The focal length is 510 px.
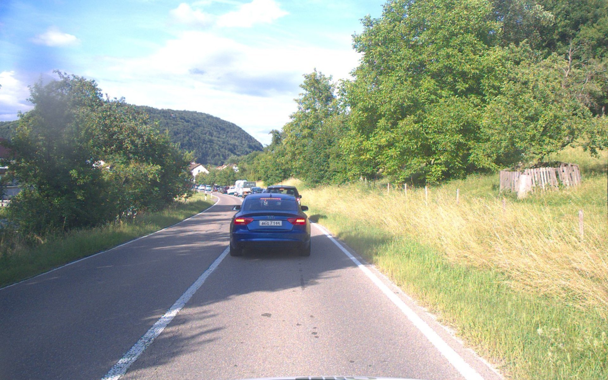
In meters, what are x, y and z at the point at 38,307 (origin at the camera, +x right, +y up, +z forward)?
(-3.39, -1.45, 6.42)

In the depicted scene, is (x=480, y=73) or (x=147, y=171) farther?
(x=480, y=73)

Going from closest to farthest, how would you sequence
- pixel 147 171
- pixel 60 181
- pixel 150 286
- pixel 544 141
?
pixel 150 286 → pixel 60 181 → pixel 544 141 → pixel 147 171

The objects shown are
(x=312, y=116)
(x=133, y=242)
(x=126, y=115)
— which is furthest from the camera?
(x=312, y=116)

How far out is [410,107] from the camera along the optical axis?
92.5ft

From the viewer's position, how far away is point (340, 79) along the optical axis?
1220 inches

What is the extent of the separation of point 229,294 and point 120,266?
3406mm

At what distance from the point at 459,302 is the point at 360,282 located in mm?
2278

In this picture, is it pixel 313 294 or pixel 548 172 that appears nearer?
pixel 313 294

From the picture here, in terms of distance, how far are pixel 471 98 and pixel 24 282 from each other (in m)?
23.1

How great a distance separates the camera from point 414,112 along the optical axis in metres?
27.6

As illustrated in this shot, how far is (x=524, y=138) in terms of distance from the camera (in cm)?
1970

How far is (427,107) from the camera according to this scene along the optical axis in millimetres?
28233

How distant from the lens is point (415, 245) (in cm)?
1140

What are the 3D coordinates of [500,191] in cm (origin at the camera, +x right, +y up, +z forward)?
(789, -19, 2109)

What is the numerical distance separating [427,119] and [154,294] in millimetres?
22080

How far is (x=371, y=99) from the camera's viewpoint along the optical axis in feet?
91.0

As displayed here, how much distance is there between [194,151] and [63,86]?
32.2 ft

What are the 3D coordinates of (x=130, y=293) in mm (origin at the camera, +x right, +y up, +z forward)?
(-2564, -1458, 7357)

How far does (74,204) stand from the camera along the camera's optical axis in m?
16.3

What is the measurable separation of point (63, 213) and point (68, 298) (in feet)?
33.7

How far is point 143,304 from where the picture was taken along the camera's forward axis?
675 cm

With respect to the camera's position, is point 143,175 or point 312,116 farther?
point 312,116
